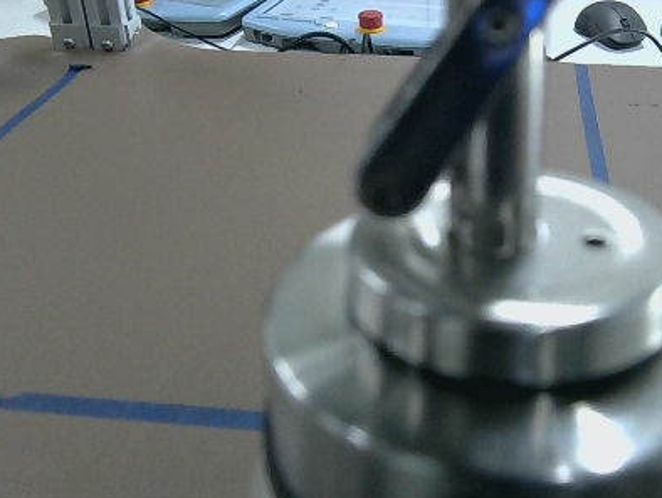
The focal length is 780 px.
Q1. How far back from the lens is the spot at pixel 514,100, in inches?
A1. 4.9 inches

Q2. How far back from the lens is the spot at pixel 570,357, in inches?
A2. 4.8 inches

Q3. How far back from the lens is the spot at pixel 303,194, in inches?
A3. 18.2 inches

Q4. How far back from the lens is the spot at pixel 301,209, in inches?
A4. 17.7 inches

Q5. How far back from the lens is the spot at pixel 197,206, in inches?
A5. 18.0 inches

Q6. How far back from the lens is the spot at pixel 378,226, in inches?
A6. 5.9 inches

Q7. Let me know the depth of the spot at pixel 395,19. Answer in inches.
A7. 36.8 inches

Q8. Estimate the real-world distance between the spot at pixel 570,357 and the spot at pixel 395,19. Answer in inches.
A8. 34.1 inches

